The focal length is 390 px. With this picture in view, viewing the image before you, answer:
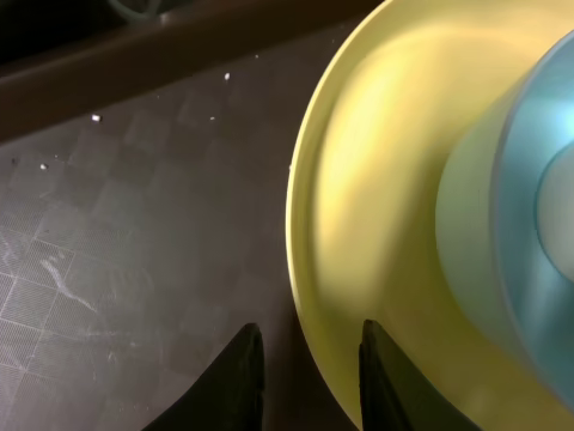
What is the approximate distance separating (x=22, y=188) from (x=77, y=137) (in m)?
0.022

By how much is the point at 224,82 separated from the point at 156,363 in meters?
0.095

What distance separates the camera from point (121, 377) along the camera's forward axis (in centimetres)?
12.4

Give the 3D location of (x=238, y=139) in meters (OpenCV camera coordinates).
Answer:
(-0.016, -0.026, 0.132)

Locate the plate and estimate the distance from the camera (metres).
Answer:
(379, 180), 0.132 metres

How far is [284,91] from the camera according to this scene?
135 mm

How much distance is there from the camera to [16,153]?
4.76 inches

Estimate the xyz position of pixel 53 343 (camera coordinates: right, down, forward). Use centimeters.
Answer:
(-7.1, 3.9, 12.1)

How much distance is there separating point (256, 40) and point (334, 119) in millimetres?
38

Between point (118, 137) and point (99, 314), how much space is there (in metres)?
0.056

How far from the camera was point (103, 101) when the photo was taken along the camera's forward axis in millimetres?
124

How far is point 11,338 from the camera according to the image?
0.391 ft

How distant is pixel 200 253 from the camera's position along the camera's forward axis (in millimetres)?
129

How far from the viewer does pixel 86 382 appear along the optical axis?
0.122m

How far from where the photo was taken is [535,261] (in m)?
0.139

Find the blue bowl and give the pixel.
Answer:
(523, 301)
